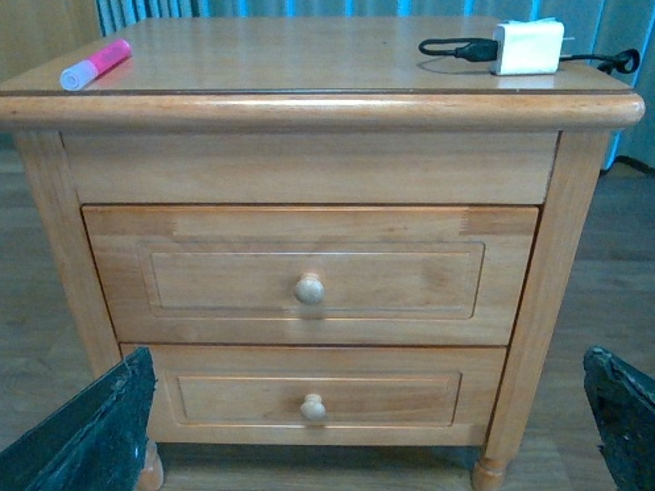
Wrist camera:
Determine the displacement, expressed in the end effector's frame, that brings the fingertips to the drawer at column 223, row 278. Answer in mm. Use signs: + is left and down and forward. [91, 188, 308]
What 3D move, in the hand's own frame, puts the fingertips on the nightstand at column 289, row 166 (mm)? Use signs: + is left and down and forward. [31, 82, 305]
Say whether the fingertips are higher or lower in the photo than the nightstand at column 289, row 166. lower
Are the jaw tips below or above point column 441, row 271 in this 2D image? below
